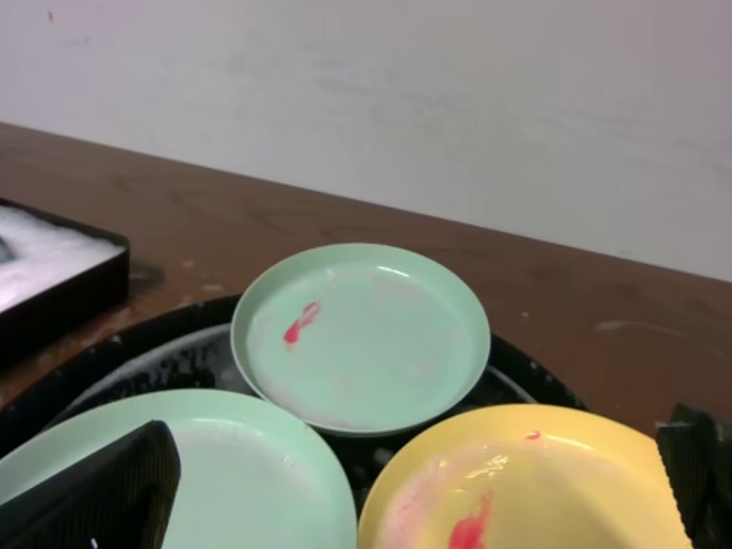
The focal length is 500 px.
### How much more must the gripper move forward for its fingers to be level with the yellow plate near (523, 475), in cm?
13.9

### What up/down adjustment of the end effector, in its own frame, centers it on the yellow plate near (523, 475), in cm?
15.3 down

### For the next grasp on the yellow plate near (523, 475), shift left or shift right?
right

